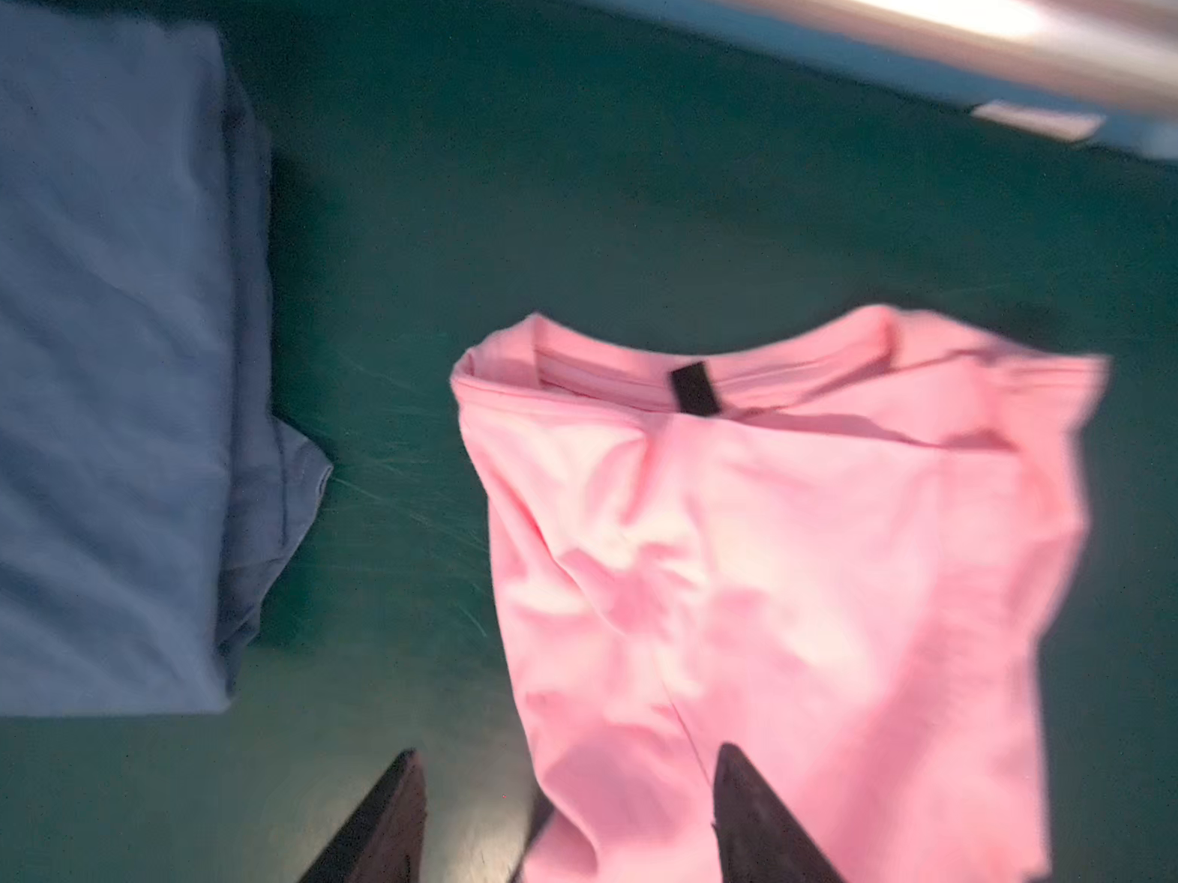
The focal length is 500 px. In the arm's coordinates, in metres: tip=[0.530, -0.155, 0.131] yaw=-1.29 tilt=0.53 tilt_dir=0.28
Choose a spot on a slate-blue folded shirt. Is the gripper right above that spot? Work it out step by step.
Slate-blue folded shirt: at (37, 334)
Going straight down, the gripper lands at: (568, 596)
Error right in the picture ≈ -0.168 m
Error up in the picture ≈ 0.088 m
Picture right, in the arm's axes = (cos(yaw), sin(yaw)) = (cos(-1.29), sin(-1.29)) = (0.277, -0.961)
Picture up, in the arm's axes = (-sin(yaw), cos(yaw)) = (0.961, 0.277)
Move = error right × picture right + error up × picture up = -0.168 × (0.277, -0.961) + 0.088 × (0.961, 0.277) = (0.038, 0.186) m
Goal = tip + move = (0.530, -0.155) + (0.038, 0.186) = (0.568, 0.031) m
Length of the move = √(0.038² + 0.186²) = 0.190 m
Lined up (within 0.02 m)? 0.190 ≥ 0.02, so no
